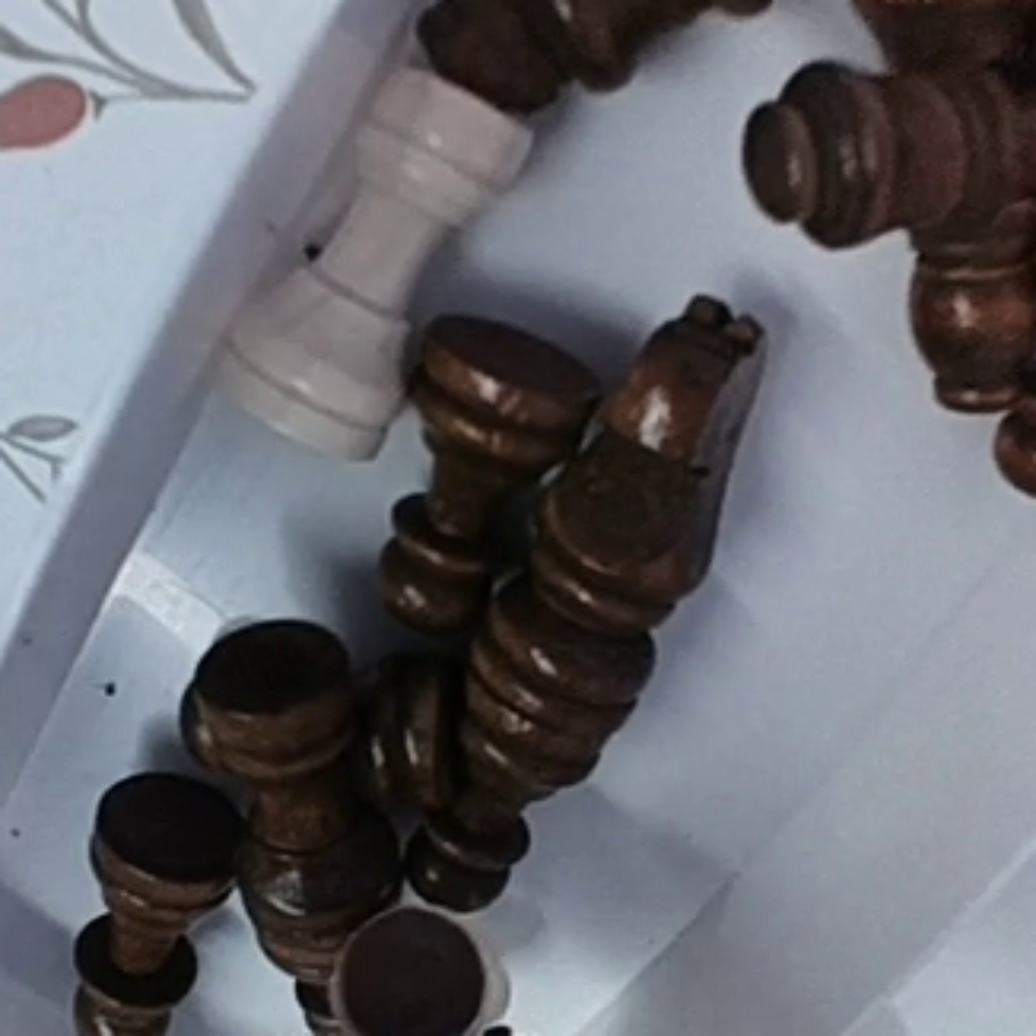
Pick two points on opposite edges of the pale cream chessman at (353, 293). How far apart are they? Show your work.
Real span ~ 3.2 cm
Edge pixels: (284, 433), (456, 89)
Span in pixels = sqrt((456 - 284)**2 + (433 - 89)**2) = 385 px
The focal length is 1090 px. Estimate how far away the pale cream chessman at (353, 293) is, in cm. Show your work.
Depth = focal length * real span / span in pixels = 1090 * 3.2 / 385 = 9.1 cm
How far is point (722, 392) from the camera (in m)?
0.085
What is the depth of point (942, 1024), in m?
0.121
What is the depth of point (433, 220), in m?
0.086
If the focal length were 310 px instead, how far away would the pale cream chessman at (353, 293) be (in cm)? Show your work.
Depth = focal length * real span / span in pixels = 310 * 3.2 / 385 = 2.6 cm
